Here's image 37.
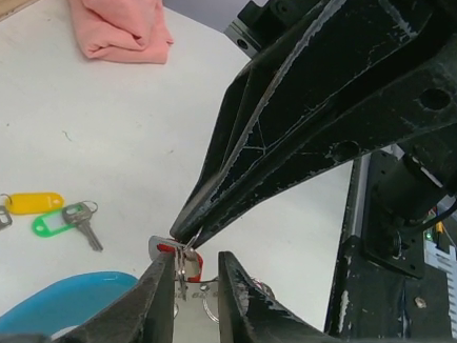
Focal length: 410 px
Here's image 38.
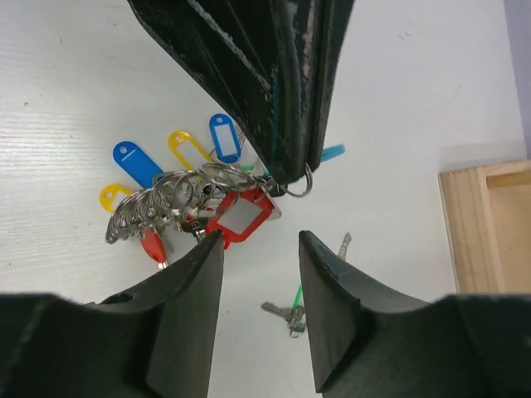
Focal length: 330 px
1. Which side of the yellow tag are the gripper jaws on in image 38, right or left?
right
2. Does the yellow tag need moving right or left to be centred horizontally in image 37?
right
